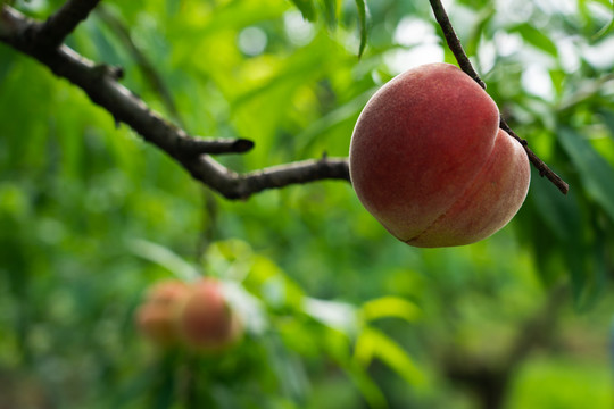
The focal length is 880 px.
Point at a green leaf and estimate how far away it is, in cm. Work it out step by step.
Position in the image: (387, 355)
Opposite edges: (359, 336), (423, 380)
Apparent size = √((423 − 359)² + (380 − 336)²) = 78 px
Actual size ≈ 7.0 cm
Depth = focal length × actual size / apparent size = 880 × 7.0 / 78 = 79.0 cm
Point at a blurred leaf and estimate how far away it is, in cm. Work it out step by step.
Position in the image: (164, 259)
Opposite edges: (130, 241), (198, 277)
Apparent size = √((198 − 130)² + (277 − 241)²) = 77 px
Actual size ≈ 7.3 cm
Depth = focal length × actual size / apparent size = 880 × 7.3 / 77 = 83.4 cm
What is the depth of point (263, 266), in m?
0.772
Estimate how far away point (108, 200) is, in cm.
108.2
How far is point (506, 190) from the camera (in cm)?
43.4
